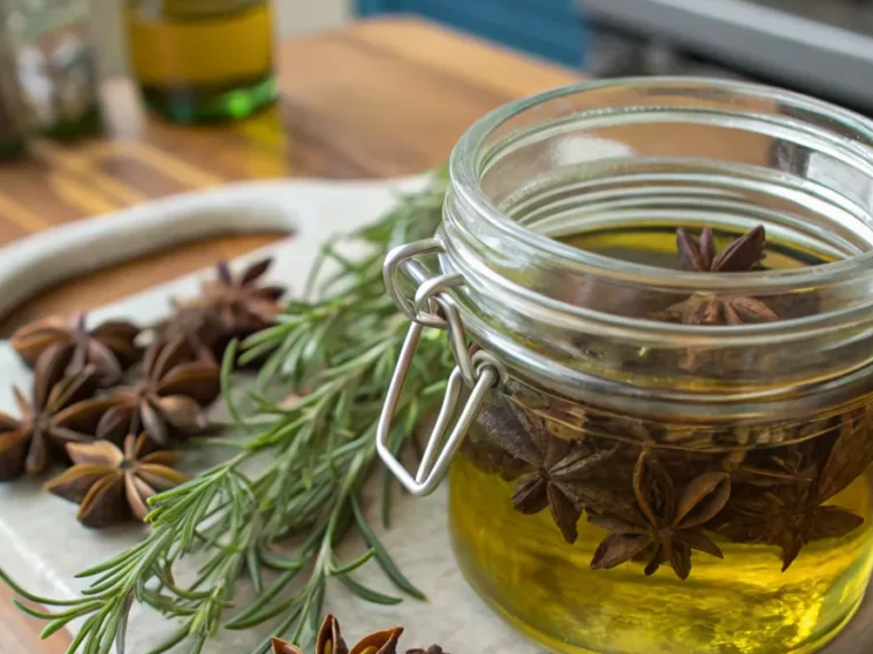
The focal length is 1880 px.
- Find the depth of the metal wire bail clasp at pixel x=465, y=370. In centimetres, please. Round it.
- Roughly 30cm
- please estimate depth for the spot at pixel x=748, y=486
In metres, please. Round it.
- Roughly 0.29m
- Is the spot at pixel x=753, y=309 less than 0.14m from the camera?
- Nope
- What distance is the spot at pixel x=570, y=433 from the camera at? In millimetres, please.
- Roughly 295mm
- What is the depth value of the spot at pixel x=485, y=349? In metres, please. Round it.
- Roughly 0.30m
